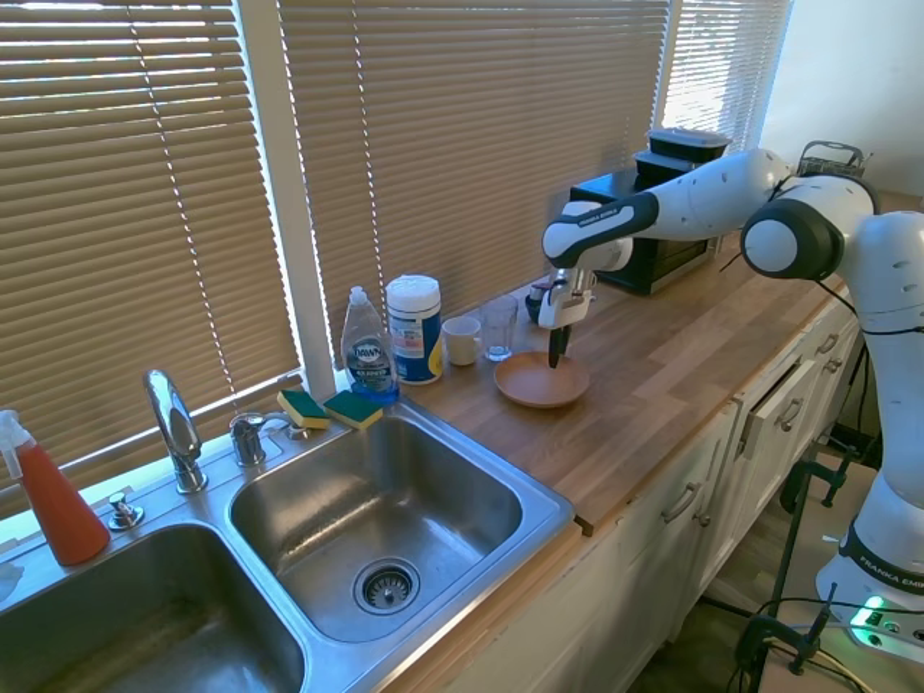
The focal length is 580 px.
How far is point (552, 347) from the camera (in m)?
1.231
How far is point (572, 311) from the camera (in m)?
1.226
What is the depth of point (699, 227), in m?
0.889
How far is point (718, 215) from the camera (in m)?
0.853
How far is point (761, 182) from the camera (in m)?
0.794
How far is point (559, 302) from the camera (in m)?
1.150
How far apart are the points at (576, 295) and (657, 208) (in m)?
0.322
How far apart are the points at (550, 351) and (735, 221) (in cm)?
48.1
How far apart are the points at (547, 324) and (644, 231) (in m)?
0.287
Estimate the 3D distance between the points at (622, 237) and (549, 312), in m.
0.236
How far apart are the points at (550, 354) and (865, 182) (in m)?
0.625
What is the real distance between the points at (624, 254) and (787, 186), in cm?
33.5
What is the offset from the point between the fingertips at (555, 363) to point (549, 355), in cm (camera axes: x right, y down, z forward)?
-1.6, -1.6, -2.4
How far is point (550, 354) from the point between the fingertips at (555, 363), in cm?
3.6
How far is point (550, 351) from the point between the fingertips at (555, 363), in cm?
4.2
